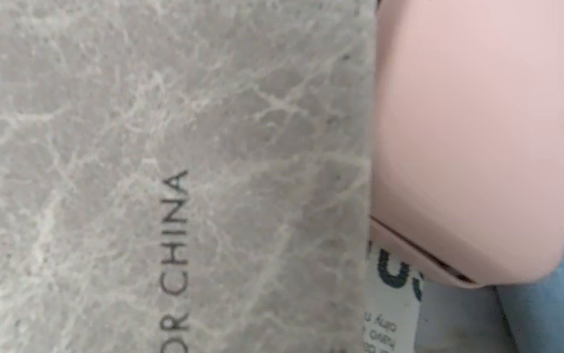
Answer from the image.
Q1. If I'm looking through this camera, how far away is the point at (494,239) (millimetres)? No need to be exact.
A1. 142 mm

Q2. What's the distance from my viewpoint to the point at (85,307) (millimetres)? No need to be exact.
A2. 64 mm

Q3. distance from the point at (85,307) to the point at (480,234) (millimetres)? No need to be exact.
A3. 109 mm

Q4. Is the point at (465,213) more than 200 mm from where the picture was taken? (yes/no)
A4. No

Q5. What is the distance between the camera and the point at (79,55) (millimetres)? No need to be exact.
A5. 68 mm

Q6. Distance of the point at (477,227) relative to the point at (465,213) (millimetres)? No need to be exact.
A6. 5 mm

